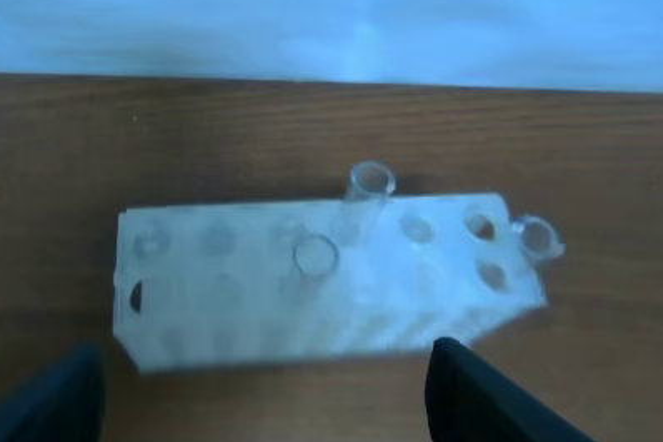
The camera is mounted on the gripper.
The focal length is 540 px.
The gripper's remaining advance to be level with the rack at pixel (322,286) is 11.5 cm.
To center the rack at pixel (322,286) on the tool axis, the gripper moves 2.2 cm to the right and 7.1 cm down.
